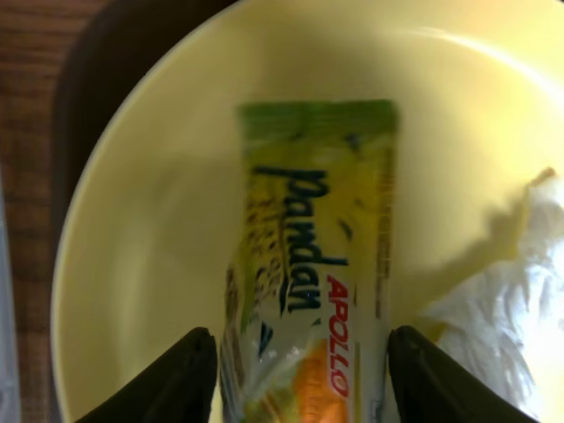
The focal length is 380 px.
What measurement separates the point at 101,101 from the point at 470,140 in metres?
0.115

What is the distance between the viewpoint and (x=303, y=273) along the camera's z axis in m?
0.097

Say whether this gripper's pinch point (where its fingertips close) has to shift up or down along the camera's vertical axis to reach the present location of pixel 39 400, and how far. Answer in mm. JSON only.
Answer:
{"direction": "down", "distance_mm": 21}

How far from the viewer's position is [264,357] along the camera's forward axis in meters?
0.092

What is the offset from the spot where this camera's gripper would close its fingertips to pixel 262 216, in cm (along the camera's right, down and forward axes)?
(-0.8, -3.3, 0.7)

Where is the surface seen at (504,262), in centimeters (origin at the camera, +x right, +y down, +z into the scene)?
(6.6, 1.5, 10.9)

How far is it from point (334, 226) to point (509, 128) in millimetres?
68

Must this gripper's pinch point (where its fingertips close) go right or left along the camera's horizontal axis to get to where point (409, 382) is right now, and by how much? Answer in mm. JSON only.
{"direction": "right", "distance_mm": 23}

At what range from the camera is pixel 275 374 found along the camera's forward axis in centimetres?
9.1

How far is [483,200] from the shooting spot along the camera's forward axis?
4.69 inches

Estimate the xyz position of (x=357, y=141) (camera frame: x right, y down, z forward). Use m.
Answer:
(0.022, -0.020, 0.108)

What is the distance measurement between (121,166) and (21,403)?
0.076m

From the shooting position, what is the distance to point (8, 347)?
0.112 metres

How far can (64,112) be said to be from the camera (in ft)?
0.381

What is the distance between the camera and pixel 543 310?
0.317ft

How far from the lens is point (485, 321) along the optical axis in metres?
0.098

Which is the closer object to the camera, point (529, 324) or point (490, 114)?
point (529, 324)

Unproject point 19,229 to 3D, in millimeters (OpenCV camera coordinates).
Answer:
(-76, 5, 114)

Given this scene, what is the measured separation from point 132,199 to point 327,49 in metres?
0.070

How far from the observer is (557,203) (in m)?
0.116

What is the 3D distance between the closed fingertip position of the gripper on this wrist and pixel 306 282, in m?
0.016

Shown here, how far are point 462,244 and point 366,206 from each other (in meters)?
0.039
